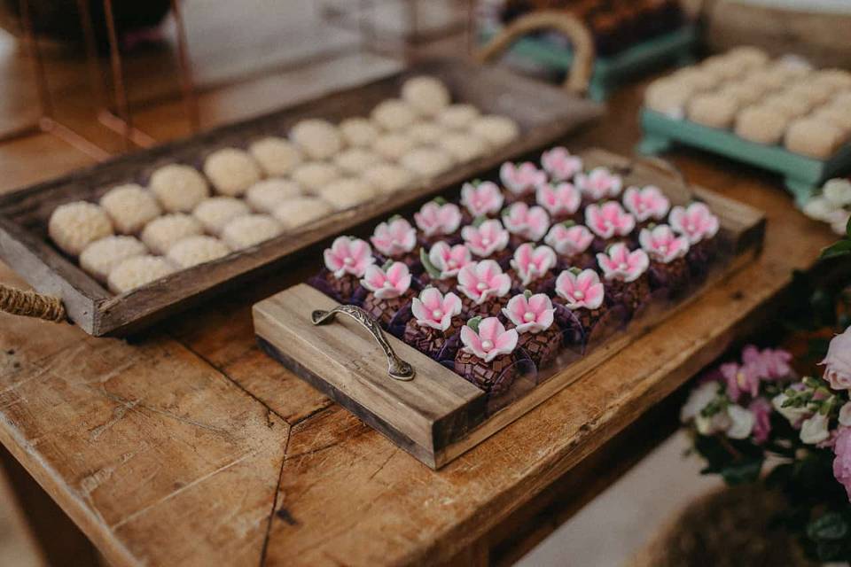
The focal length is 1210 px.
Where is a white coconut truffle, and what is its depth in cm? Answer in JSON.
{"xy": [109, 254], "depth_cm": 69.3}
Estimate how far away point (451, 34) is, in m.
1.157
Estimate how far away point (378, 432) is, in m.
0.615
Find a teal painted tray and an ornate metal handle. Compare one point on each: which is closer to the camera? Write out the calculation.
Teal painted tray: at (611, 64), depth ≈ 97.8 cm
Ornate metal handle: at (374, 330), depth ≈ 59.9 cm
Depths: 59.9 < 97.8
Closer to the camera: ornate metal handle
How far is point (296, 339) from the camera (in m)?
0.628
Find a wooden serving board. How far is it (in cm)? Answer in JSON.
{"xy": [441, 391], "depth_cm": 58.6}
